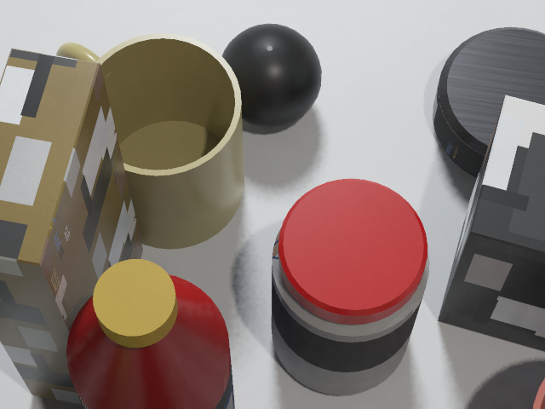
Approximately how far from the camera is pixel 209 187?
0.626 meters

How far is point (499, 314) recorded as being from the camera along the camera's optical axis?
2.057ft

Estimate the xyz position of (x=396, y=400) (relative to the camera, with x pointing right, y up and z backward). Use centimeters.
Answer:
(6.3, -9.9, -64.2)

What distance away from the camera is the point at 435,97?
2.285ft

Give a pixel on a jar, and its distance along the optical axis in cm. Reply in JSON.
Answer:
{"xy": [347, 285], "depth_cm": 54.3}

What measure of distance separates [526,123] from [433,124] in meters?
0.134

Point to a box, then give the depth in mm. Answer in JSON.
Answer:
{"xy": [56, 209], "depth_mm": 475}

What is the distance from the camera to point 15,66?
501 millimetres

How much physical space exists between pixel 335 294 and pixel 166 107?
0.640ft

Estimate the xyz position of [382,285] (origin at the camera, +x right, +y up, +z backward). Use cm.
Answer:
(4.7, -3.5, -54.3)

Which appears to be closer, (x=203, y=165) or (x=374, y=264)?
(x=374, y=264)

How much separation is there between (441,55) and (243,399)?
0.232m

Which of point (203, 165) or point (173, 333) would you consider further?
point (203, 165)

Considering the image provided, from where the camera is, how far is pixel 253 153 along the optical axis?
2.299 ft

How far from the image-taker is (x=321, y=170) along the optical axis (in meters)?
0.697

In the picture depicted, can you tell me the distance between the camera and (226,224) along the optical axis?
2.233 ft

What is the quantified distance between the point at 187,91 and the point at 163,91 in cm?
1.3

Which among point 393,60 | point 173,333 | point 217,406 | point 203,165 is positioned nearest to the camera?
point 173,333

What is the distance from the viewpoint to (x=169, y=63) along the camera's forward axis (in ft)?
2.130
